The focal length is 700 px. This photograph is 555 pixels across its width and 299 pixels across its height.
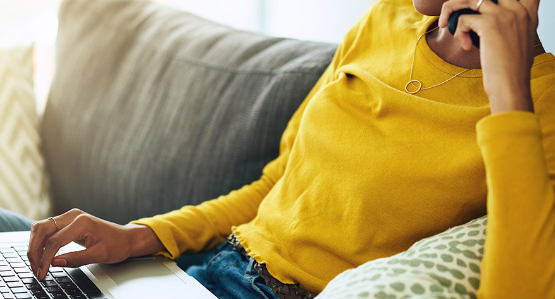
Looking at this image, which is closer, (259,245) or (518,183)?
(518,183)

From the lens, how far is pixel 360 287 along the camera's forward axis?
2.59ft

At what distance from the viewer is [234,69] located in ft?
4.78

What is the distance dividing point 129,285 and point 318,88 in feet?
1.65

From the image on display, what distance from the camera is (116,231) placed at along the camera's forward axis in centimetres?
106

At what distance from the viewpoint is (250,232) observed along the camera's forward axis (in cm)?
114

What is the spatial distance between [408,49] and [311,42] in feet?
1.31

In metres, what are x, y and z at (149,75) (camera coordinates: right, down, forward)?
(-0.30, -0.18, 1.63)

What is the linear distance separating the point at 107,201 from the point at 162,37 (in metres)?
0.42

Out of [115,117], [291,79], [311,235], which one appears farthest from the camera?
[115,117]

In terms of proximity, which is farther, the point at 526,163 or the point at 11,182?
the point at 11,182

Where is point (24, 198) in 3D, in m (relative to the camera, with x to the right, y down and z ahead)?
(-0.62, 0.12, 1.68)

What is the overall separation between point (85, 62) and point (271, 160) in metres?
0.69

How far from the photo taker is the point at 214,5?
3174 mm

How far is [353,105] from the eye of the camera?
42.6 inches

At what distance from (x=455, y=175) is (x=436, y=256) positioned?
6.1 inches

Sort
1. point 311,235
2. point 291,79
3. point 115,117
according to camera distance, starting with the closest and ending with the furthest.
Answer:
point 311,235, point 291,79, point 115,117

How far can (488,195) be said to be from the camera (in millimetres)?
838

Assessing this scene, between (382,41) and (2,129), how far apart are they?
3.26ft

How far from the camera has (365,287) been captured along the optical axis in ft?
2.58

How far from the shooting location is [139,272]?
104 centimetres

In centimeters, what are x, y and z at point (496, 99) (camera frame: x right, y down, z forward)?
(25, -6, 82)

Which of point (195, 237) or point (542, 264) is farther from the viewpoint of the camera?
point (195, 237)
